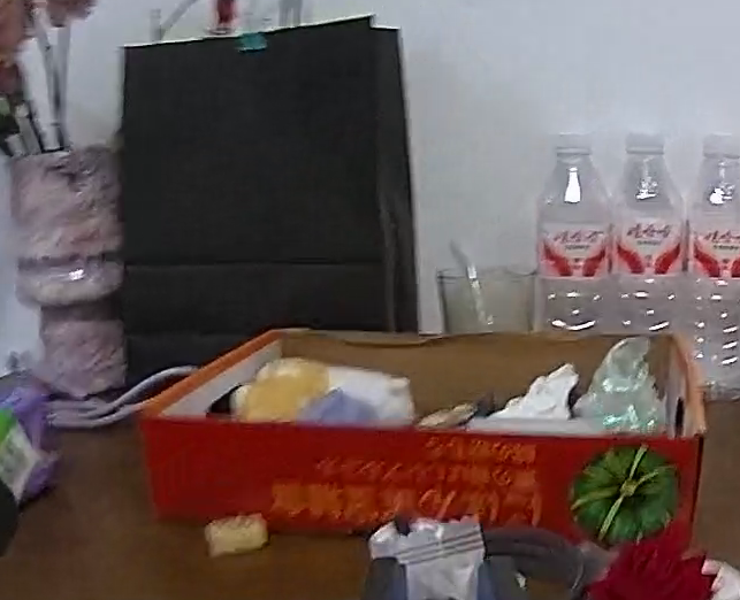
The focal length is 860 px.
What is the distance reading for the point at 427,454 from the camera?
45.0 centimetres

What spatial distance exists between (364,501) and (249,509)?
7.3 centimetres

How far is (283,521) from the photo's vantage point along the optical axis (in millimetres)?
485

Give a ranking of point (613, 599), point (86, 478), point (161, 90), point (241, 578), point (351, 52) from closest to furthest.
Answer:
point (613, 599), point (241, 578), point (86, 478), point (351, 52), point (161, 90)

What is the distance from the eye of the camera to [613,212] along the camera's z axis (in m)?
0.700

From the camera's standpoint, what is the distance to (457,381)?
2.177 feet

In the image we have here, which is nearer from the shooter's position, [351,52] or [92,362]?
[351,52]

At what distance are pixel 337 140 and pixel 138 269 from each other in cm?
21.9

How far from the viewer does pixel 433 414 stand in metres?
0.664

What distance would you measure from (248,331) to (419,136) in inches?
9.23

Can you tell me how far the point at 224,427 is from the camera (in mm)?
481

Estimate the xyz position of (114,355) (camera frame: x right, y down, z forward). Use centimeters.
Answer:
(-25.0, 5.1, 80.9)

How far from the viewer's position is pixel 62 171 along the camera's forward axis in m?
0.760

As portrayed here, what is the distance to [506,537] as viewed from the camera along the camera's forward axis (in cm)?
42.1

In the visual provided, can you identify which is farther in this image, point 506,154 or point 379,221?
point 506,154

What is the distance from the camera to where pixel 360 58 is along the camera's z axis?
2.188 ft

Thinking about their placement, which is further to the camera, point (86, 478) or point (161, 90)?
point (161, 90)

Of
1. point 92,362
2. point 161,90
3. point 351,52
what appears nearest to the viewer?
point 351,52

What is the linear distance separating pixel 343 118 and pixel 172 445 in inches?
12.22

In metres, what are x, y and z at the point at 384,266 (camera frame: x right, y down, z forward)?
(0.012, -0.027, 0.687)

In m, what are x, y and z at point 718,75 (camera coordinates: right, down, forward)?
(0.296, -0.200, 0.679)

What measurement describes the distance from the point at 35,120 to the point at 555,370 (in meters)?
0.525

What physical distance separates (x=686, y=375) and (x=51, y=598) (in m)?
0.412
